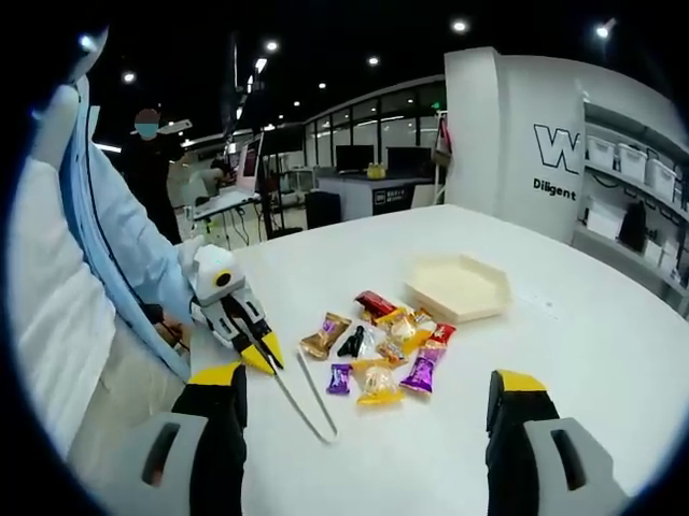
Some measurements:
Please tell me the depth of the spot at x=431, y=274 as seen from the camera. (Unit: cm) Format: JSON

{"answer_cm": 47.0}

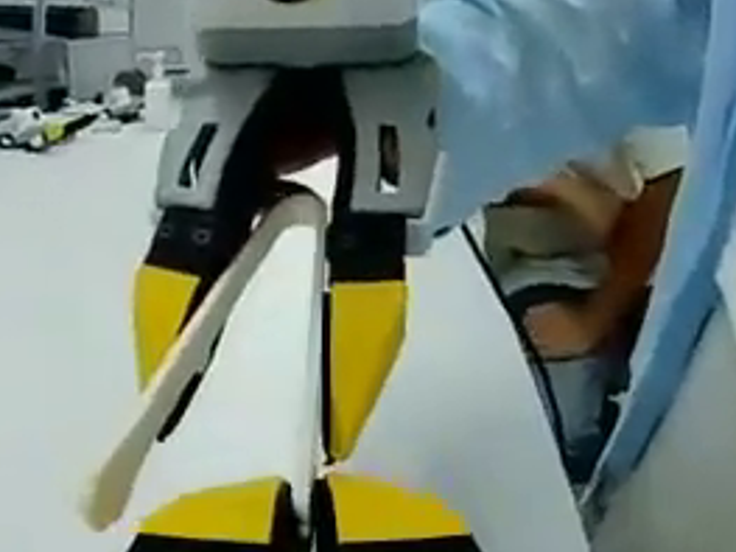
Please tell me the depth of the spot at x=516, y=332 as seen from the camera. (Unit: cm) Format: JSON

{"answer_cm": 53.2}

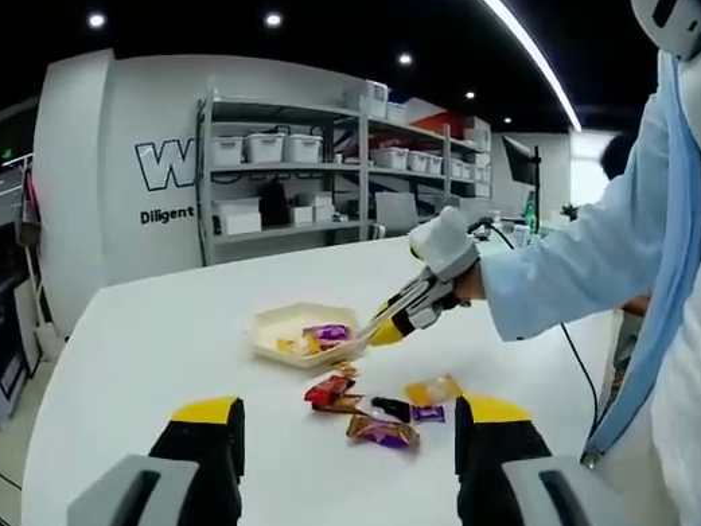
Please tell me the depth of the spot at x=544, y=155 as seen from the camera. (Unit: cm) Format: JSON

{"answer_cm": 444.3}

